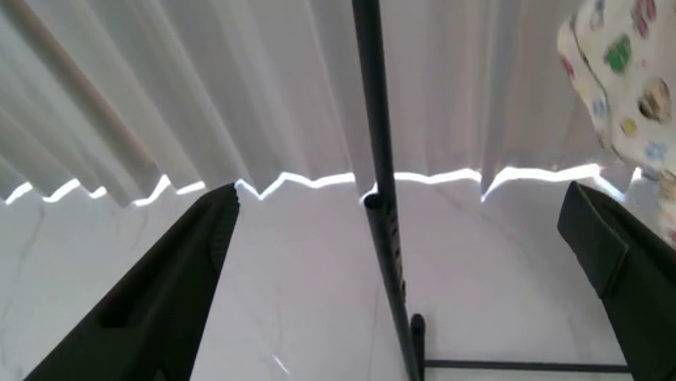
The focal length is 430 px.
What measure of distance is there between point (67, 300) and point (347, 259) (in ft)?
2.951

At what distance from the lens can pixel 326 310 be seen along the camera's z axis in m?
1.204

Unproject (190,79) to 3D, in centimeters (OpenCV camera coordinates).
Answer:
(-42.2, -32.0, 127.3)

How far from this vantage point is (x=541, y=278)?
3.772ft

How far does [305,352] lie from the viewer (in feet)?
3.722

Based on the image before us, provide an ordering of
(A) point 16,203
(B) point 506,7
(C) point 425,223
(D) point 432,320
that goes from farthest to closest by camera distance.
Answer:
(A) point 16,203 > (C) point 425,223 > (D) point 432,320 > (B) point 506,7

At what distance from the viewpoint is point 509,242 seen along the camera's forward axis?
1241 millimetres

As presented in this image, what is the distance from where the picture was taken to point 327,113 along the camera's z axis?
51.51 inches

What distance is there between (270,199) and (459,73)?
754 millimetres

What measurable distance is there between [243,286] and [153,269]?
1.189 m

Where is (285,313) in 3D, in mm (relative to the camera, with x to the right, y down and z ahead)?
(-146, 354, 1221)

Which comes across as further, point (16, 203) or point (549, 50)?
point (16, 203)

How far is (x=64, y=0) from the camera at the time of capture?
1.098m

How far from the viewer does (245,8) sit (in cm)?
107.0

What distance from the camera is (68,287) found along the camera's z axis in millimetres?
1419

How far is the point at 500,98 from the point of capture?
1.194 metres

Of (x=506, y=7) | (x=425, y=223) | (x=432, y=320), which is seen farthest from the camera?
(x=425, y=223)

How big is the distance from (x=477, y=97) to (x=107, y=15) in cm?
98.7

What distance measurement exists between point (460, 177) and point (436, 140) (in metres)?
0.162

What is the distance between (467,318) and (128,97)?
1.176 metres

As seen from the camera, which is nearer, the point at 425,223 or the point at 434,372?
the point at 434,372

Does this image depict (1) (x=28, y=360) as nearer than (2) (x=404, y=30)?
No

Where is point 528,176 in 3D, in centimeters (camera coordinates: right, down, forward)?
(64.2, -4.8, 138.5)
